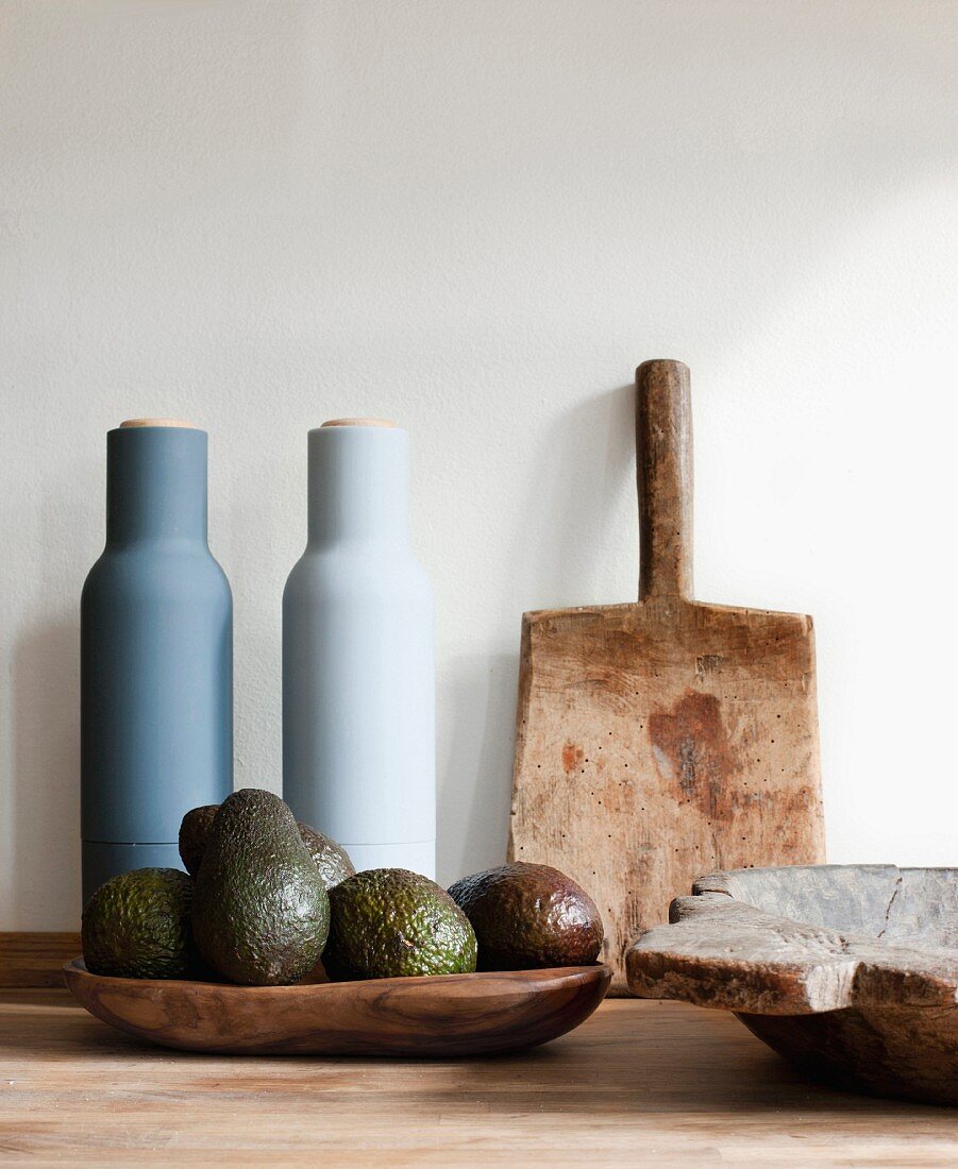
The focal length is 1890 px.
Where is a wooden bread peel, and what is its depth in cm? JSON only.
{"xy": [664, 716], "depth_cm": 89.6}
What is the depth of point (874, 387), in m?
0.932
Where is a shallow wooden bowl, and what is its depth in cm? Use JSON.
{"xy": [349, 1010], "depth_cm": 72.1}
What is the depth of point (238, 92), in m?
0.938
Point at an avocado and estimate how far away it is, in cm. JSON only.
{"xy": [258, 893], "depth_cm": 71.3}
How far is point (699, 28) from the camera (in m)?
0.939
